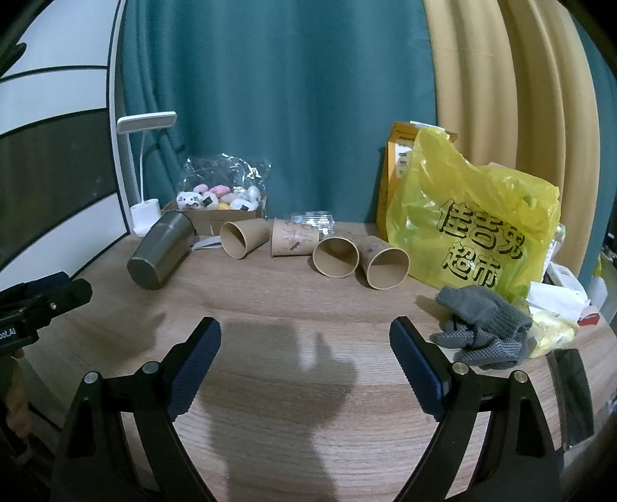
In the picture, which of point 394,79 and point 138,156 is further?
point 138,156

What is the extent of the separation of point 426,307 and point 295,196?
427 mm

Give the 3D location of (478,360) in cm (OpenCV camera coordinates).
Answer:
(19.3, 12.1, 19.5)

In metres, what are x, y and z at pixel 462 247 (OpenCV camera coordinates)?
(0.250, -0.009, 0.323)

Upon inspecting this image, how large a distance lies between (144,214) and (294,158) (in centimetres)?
43.3

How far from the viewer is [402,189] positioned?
1.248 feet

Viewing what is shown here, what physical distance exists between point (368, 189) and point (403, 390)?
451mm

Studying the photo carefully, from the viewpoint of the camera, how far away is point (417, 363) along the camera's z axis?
0.257ft

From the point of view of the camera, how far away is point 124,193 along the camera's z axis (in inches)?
19.90

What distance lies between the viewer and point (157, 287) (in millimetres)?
350

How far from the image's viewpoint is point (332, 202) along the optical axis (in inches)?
22.85

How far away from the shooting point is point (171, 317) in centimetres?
29.7

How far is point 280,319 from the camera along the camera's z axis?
30.7 centimetres

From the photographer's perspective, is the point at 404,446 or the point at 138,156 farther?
the point at 138,156

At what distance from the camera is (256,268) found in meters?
0.414

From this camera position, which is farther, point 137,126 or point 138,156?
point 138,156

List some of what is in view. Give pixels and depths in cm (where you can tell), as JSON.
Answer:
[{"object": "yellow plastic bag", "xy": [471, 228], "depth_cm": 31.8}, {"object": "dark phone", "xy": [571, 394]}]

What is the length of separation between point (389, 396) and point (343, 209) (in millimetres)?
461
